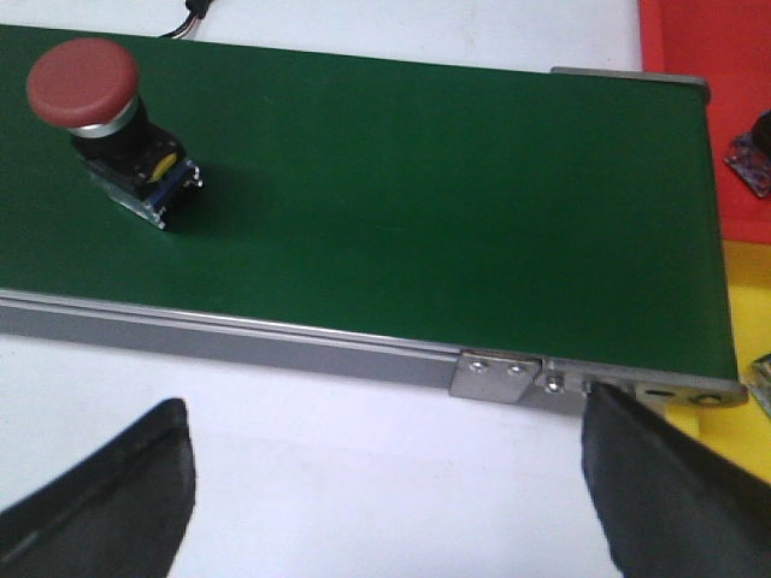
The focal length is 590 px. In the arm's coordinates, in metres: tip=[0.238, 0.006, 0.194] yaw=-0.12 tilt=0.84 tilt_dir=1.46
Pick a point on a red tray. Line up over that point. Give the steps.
Red tray: at (711, 39)
Where the gripper would land: (401, 523)
Error right in the picture ≈ 0.214 m
Error up in the picture ≈ 0.296 m
Picture right, in the arm's axes = (cos(yaw), sin(yaw)) = (cos(-0.12), sin(-0.12)) = (0.993, -0.120)
Picture up, in the arm's axes = (-sin(yaw), cos(yaw)) = (0.120, 0.993)
Move = error right * picture right + error up * picture up = 0.214 * (0.993, -0.120) + 0.296 * (0.120, 0.993) = (0.248, 0.268) m
New position = tip + move = (0.238, 0.006) + (0.248, 0.268) = (0.486, 0.274) m
Length of the move = sqrt(0.248^2 + 0.268^2) = 0.365 m
Lined up to begin with (within 0.02 m)? 0.365 >= 0.02, so no
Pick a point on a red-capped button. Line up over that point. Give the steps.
Red-capped button: at (84, 81)
Where the gripper would land: (401, 523)
Error right in the picture ≈ -0.103 m
Error up in the picture ≈ 0.127 m
Picture right, in the arm's axes = (cos(yaw), sin(yaw)) = (cos(-0.12), sin(-0.12)) = (0.993, -0.120)
Picture up, in the arm's axes = (-sin(yaw), cos(yaw)) = (0.120, 0.993)
Move = error right * picture right + error up * picture up = -0.103 * (0.993, -0.120) + 0.127 * (0.120, 0.993) = (-0.087, 0.138) m
New position = tip + move = (0.238, 0.006) + (-0.087, 0.138) = (0.151, 0.144) m
Length of the move = sqrt((-0.087)^2 + 0.138^2) = 0.163 m
Lined up to begin with (within 0.02 m)? 0.163 >= 0.02, so no
